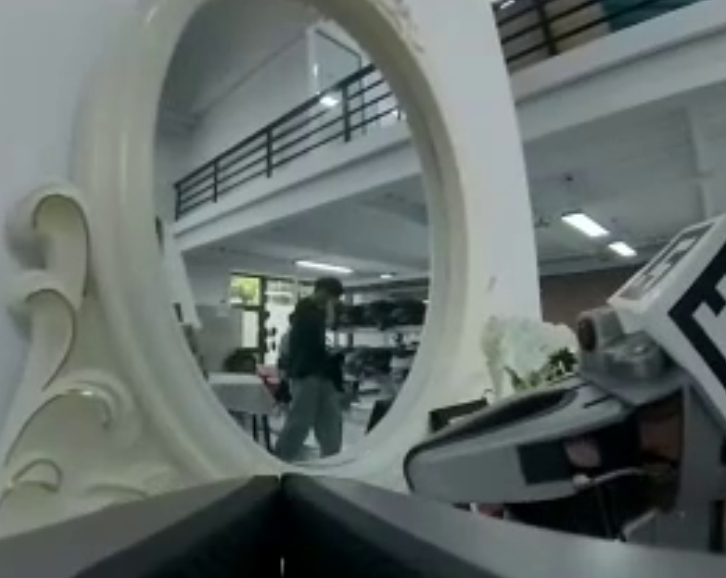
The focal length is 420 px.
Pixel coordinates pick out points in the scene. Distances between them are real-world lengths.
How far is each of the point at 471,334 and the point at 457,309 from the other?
5.0 cm

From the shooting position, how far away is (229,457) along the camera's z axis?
0.313 m

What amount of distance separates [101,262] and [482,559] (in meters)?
0.279

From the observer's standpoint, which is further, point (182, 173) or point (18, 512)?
point (182, 173)

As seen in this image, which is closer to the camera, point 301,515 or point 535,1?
point 301,515

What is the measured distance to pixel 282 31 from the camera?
1.520 ft

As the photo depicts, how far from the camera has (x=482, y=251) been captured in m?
0.728

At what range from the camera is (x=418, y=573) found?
0.218 feet

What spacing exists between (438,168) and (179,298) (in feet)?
1.629

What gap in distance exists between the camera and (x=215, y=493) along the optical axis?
0.302 feet

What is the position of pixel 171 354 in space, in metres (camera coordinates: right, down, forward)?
(-0.139, 0.049, 0.283)

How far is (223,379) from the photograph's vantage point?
13.74 inches

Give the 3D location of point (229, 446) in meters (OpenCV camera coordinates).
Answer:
(-0.104, 0.128, 0.314)

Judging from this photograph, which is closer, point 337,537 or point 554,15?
point 337,537

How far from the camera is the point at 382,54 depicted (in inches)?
23.85

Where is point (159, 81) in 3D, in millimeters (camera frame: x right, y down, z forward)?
(-159, -169, 289)

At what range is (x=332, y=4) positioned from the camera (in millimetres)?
517

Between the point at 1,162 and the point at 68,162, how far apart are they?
51mm

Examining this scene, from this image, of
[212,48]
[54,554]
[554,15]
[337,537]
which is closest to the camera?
[54,554]

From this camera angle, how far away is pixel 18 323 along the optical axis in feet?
0.773

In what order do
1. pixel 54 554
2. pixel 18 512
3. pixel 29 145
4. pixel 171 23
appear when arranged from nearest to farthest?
1. pixel 54 554
2. pixel 18 512
3. pixel 29 145
4. pixel 171 23

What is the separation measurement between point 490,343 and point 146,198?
58.7 cm

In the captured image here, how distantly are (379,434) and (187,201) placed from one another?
353mm
